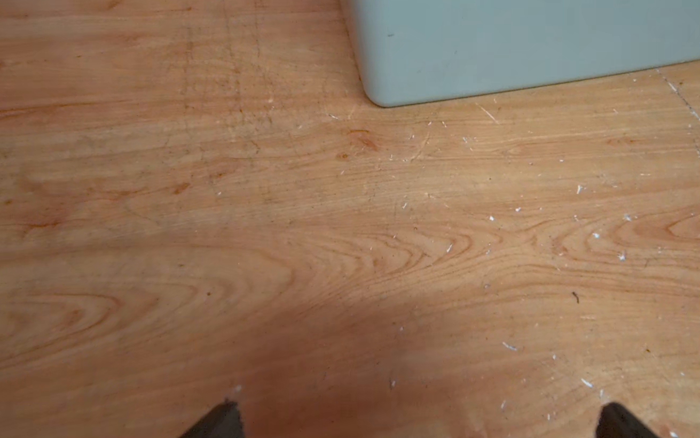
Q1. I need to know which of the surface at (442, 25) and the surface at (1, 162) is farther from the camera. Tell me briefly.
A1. Probably the surface at (1, 162).

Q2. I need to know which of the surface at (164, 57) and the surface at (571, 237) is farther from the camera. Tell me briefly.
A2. Probably the surface at (164, 57).

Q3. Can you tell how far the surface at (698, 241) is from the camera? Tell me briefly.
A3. That's 18.4 centimetres.

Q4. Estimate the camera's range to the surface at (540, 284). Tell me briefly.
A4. Roughly 18.4 centimetres.

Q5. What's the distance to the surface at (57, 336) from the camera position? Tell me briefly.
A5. That's 19.9 centimetres.

